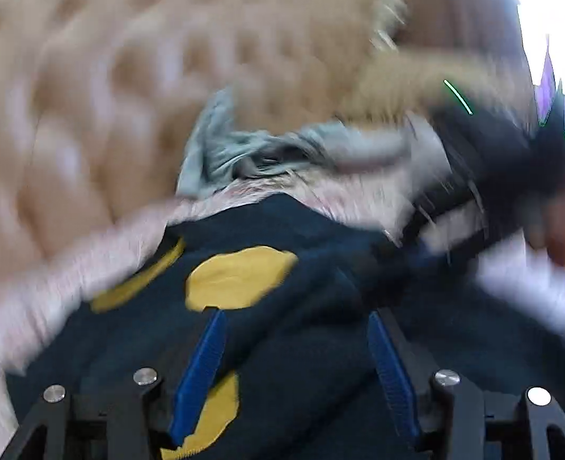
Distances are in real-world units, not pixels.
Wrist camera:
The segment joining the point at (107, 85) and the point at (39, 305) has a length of 34.2 centimeters.
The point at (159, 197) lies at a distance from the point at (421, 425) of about 55.6 centimeters.
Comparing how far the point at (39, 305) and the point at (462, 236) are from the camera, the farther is the point at (39, 305).
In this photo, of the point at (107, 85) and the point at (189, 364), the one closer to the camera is the point at (189, 364).
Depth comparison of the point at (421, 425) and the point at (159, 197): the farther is the point at (159, 197).
